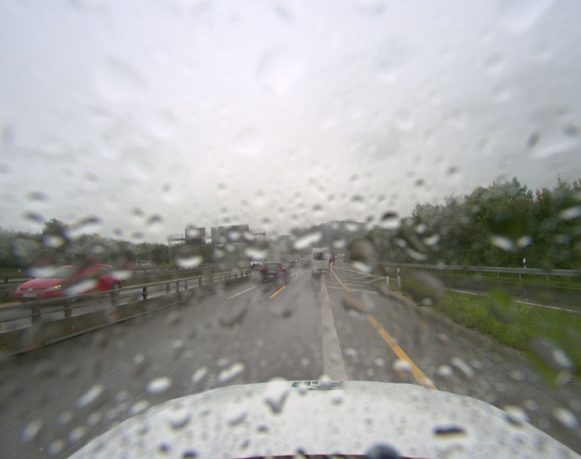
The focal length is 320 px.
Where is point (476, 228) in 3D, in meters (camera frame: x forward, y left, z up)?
(29.39, -17.68, 0.10)

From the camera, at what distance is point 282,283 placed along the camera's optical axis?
20.7m

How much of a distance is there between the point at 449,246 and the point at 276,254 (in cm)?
2225

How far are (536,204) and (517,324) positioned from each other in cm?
2173

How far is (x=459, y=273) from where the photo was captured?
25220mm

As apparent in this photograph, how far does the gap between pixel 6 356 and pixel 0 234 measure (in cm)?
4788

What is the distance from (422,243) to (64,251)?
5089cm

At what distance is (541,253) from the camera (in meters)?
20.9

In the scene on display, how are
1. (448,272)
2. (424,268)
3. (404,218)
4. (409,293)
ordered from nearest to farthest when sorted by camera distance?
(409,293) → (448,272) → (424,268) → (404,218)

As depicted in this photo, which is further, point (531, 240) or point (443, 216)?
point (443, 216)

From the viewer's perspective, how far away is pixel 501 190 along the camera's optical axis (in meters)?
31.9

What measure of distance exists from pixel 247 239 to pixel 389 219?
36500 mm

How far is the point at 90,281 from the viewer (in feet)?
45.1

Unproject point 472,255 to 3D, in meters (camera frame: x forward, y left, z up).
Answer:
(27.14, -16.11, -2.27)

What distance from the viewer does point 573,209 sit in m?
19.5

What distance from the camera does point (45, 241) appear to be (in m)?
49.5

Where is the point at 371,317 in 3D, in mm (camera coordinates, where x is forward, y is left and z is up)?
(8122, -2142, -2264)

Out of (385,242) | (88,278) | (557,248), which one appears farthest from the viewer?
(385,242)

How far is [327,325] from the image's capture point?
23.6 ft

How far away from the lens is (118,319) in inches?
333

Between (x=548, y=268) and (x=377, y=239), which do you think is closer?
(x=548, y=268)

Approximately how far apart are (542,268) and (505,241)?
184 inches
